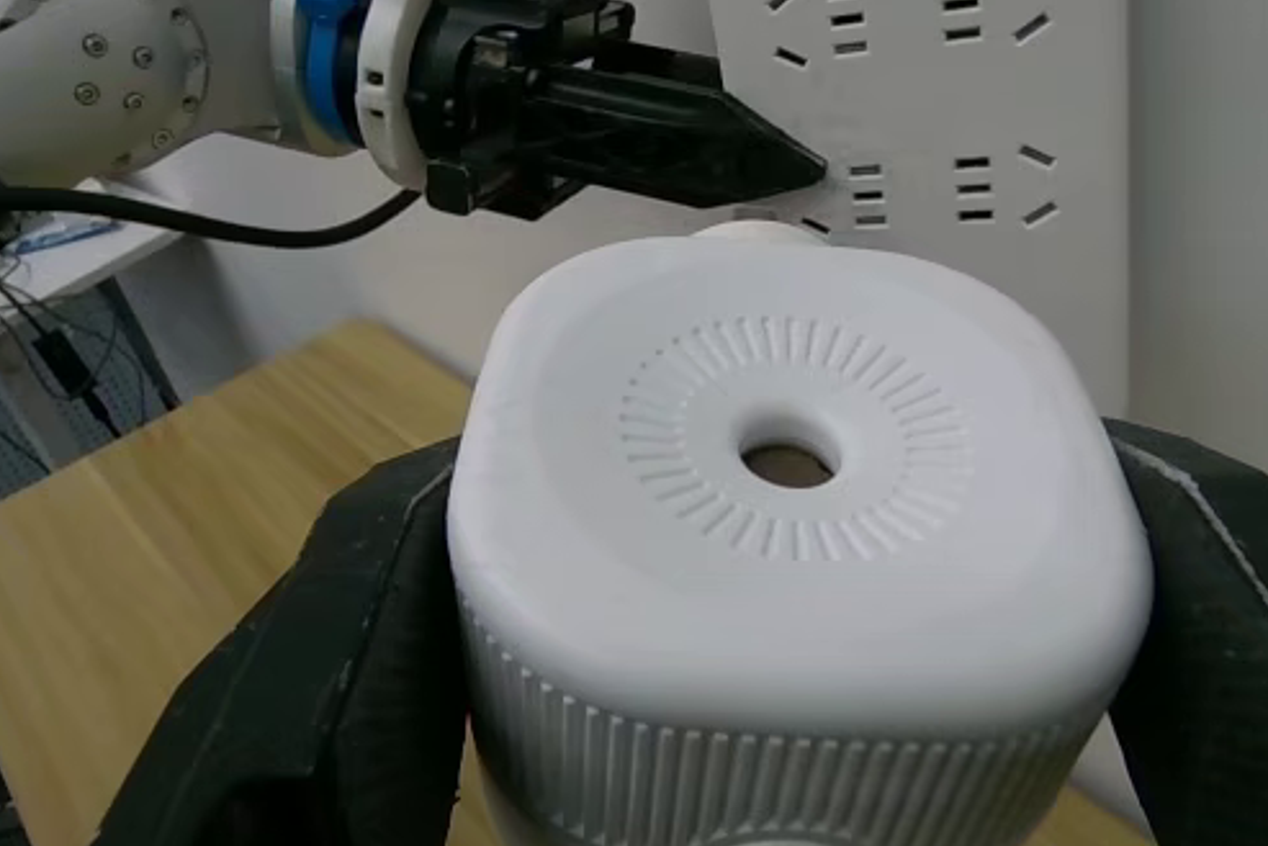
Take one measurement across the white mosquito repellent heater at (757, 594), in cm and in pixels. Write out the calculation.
Physical size ≈ 4.9 cm
Endpoints: (459, 586), (1148, 606)
Size in pixels = √((1148 − 459)² + (606 − 586)²) = 689 px
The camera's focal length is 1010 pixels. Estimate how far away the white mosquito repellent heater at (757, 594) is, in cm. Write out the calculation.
Depth = focal length × physical size / size in pixels = 1010 × 4.9 / 689 = 7.2 cm
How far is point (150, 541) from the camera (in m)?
0.577
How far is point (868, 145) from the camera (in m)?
0.241
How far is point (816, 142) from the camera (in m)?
0.244
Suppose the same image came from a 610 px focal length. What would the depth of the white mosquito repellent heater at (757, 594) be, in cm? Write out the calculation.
Depth = focal length × physical size / size in pixels = 610 × 4.9 / 689 = 4.3 cm
